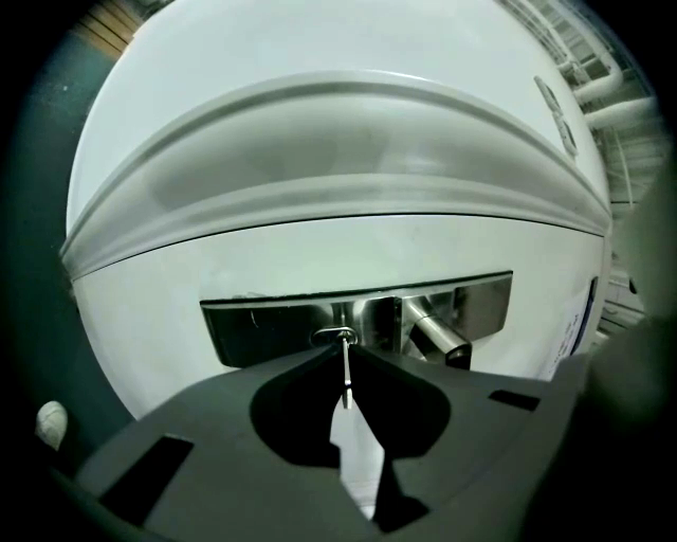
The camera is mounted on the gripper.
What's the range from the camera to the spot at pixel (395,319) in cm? 12.3 centimetres
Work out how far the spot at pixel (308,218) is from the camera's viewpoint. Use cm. 11.6 centimetres
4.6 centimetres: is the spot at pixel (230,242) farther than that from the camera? yep
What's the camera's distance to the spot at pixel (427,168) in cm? 10.3 centimetres
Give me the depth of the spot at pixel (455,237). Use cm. 12.4 centimetres
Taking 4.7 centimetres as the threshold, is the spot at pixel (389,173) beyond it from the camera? yep
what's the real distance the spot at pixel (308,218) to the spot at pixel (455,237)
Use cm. 12.7 centimetres
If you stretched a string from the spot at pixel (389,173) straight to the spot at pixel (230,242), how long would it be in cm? 13.7 centimetres
